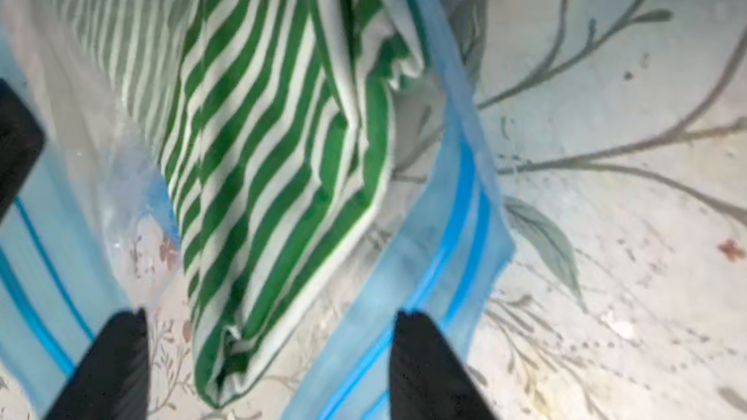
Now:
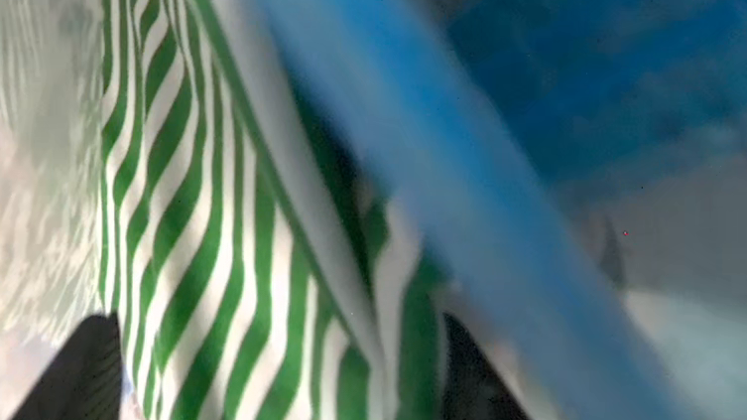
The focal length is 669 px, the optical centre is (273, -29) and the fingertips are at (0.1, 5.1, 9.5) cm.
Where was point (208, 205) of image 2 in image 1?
[252, 25]
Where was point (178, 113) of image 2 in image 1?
out of view
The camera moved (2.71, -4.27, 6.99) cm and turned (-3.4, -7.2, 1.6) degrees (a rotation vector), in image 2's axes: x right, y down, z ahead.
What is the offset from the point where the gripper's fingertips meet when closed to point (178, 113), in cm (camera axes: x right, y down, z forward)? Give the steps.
In image 1: out of view, so can't triangulate
Depth by eye ~ 12.1 cm
Right of the camera ~ -1.7 cm
Down from the camera ~ 2.4 cm
Offset = (right, down, depth) - fingertips = (-1.7, 2.4, 12.1) - (0.1, 5.1, 9.5) = (-1.8, -2.7, 2.6) cm
Between the fingers? no
